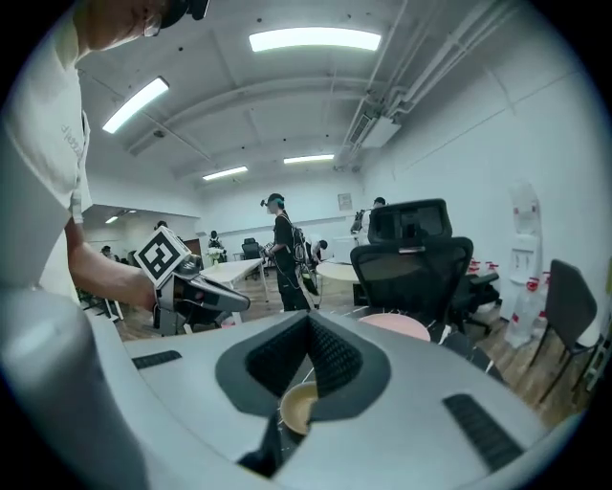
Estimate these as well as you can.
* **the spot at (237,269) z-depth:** 1.65 m
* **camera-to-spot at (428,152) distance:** 1.69 m
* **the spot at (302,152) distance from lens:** 3.76 m
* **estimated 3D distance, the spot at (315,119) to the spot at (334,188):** 2.30 m
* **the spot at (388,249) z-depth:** 0.52 m
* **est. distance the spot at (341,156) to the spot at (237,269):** 4.03 m
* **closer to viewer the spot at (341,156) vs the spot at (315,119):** The spot at (315,119)
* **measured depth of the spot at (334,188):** 4.52 m
